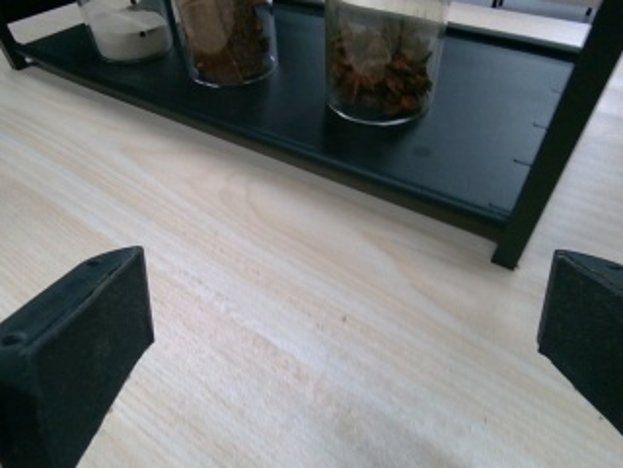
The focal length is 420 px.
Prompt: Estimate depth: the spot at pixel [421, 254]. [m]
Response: Roughly 0.187 metres.

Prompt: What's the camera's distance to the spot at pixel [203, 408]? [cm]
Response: Roughly 14.1 centimetres.

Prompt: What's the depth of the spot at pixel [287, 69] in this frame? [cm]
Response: Roughly 29.7 centimetres.

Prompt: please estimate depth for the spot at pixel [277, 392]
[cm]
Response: Roughly 14.4 centimetres.

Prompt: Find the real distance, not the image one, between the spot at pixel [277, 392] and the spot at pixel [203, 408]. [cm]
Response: Roughly 2.5 centimetres.

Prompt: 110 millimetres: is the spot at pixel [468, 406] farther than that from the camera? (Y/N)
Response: Y.

